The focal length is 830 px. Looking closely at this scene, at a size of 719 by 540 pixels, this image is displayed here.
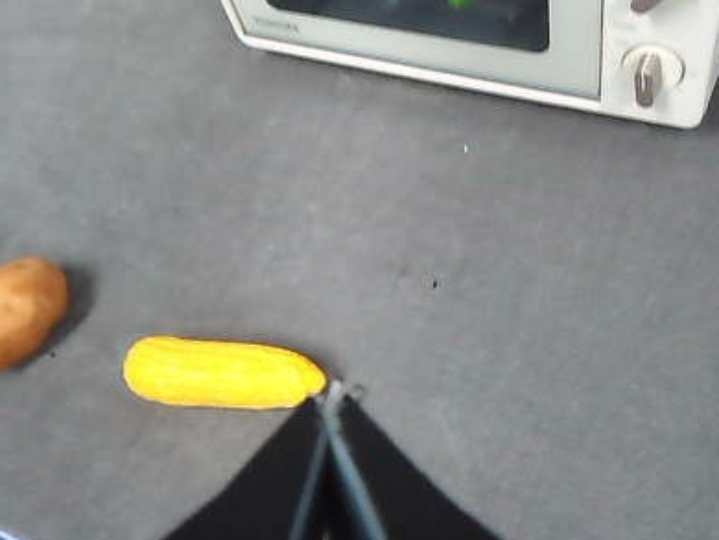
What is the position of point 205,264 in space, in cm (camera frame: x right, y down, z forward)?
(-11.3, -0.4, 60.8)

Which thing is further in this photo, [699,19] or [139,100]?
[139,100]

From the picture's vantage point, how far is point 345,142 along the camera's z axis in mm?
639

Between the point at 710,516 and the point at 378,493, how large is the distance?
1.376 ft

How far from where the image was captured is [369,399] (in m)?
0.530

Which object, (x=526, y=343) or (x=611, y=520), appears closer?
(x=611, y=520)

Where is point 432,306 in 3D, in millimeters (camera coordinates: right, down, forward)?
(48, 24, 553)

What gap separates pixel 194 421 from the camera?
54.7cm

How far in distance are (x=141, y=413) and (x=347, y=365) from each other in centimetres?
14.4

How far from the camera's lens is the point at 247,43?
2.223ft

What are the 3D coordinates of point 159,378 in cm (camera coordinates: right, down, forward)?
(-12.7, 6.9, 52.6)

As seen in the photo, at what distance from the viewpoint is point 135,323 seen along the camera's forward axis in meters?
0.595

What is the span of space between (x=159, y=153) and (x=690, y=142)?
40.1 centimetres

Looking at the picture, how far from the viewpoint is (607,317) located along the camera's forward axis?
1.721 ft

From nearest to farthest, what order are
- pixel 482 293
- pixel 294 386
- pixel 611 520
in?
pixel 611 520, pixel 294 386, pixel 482 293

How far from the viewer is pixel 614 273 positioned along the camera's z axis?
53.8 cm

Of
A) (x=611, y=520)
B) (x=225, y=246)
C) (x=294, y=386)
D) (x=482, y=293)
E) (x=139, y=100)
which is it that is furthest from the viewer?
(x=139, y=100)

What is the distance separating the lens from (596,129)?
59.7cm

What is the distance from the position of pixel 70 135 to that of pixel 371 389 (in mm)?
362

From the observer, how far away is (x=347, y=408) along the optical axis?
0.416 ft

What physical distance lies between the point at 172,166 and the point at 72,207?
8.7cm

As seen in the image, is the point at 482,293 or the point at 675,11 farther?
the point at 482,293

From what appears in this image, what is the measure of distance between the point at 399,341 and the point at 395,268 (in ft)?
0.184
